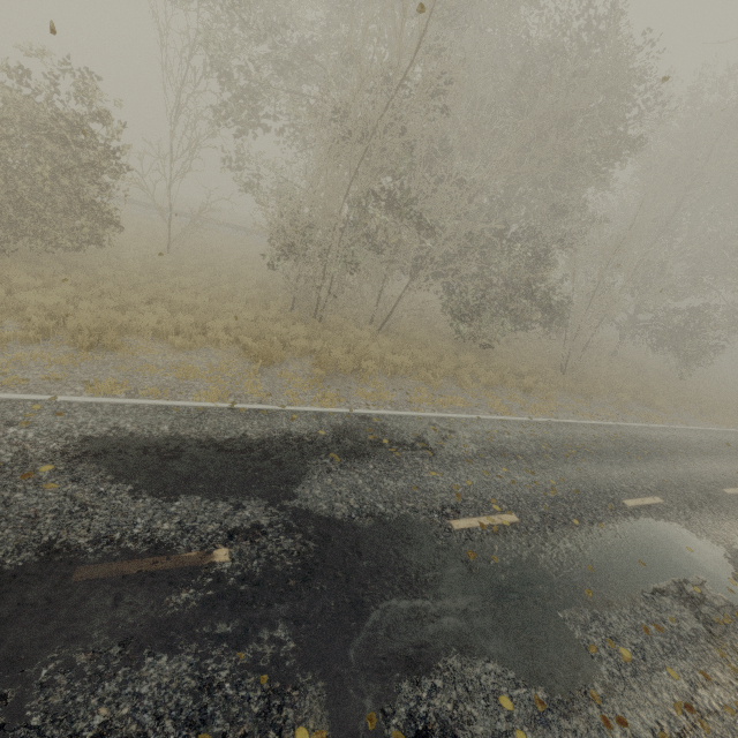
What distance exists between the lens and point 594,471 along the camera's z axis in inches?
369

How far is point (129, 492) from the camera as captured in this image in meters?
4.88

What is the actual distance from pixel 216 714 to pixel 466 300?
15.1 meters

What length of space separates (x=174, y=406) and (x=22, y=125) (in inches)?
395

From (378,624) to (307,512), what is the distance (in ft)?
5.81

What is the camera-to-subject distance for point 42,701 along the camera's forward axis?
115 inches

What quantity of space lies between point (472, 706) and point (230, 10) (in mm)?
18059

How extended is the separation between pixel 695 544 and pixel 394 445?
258 inches

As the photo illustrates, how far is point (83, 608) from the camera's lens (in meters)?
3.56

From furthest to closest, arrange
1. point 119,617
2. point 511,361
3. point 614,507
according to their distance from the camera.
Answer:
point 511,361 → point 614,507 → point 119,617

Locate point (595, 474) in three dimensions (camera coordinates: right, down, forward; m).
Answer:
(5.67, 2.64, 9.23)

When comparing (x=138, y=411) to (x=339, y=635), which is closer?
(x=339, y=635)

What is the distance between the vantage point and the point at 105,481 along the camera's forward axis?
4.94m

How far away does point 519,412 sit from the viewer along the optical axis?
40.5 ft

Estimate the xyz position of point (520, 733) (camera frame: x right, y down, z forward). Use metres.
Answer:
(1.52, 3.66, 3.70)

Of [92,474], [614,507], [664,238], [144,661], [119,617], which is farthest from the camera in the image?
[664,238]

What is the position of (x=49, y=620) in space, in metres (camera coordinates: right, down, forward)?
(-2.94, 2.32, 3.39)

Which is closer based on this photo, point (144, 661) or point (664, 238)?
point (144, 661)

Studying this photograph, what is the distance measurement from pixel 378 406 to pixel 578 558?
5213 millimetres

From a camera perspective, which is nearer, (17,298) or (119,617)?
(119,617)

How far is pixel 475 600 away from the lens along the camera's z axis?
4918 mm

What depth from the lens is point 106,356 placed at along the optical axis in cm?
820

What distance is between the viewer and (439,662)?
408cm
